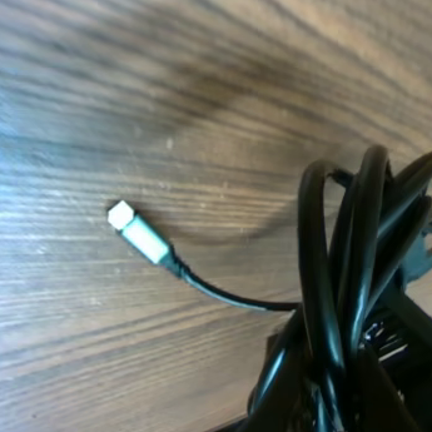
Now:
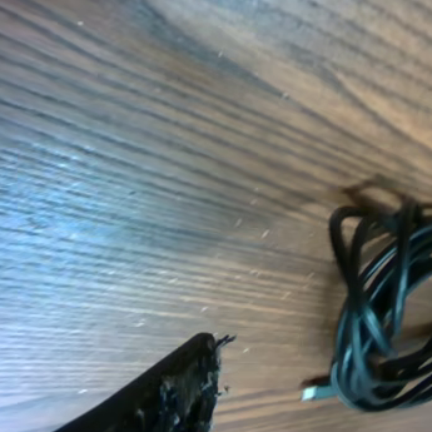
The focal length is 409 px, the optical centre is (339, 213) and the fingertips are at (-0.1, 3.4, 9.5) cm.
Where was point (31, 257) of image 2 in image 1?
out of view
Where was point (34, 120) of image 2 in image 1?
out of view
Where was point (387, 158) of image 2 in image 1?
[294, 55]
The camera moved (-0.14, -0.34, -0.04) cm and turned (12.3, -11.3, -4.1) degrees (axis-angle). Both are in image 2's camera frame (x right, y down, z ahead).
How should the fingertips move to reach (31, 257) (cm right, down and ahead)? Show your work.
Match in image 1: out of view, so can't triangulate
Depth by eye ≈ 12.9 cm
Right of the camera ≈ -9.9 cm
Down from the camera ≈ 1.4 cm
Offset = (right, down, depth) - fingertips = (-9.9, 1.4, 12.9) - (-0.1, 3.4, 9.5) = (-9.8, -2.0, 3.4) cm
Between the fingers? no
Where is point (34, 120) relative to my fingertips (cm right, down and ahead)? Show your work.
Match in image 1: out of view, so can't triangulate
Depth by eye ≈ 10.9 cm
Right of the camera ≈ -8.3 cm
Down from the camera ≈ -2.5 cm
Offset = (right, down, depth) - fingertips = (-8.3, -2.5, 10.9) - (-0.1, 3.4, 9.5) = (-8.2, -5.9, 1.4) cm
Between the fingers? no
